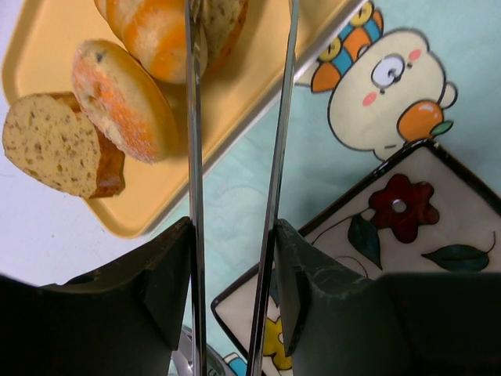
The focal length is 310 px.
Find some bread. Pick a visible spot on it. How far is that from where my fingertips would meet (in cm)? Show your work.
Where the fingertips would meet: at (233, 225), depth ≈ 14.9 cm
Bread: at (51, 141), depth ≈ 27.1 cm
Forward = object depth - fingertip depth = 27.1 - 14.9 = 12.2 cm
Right of the fingertips ≈ -16.7 cm
Down from the fingertips ≈ -6.1 cm
Distance = √(forward² + right² + down²) = √(12.2² + (-16.7)² + (-6.1)²) = 21.6 cm
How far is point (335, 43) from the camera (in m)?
0.19
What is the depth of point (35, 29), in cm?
28.7
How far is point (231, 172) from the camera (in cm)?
24.0
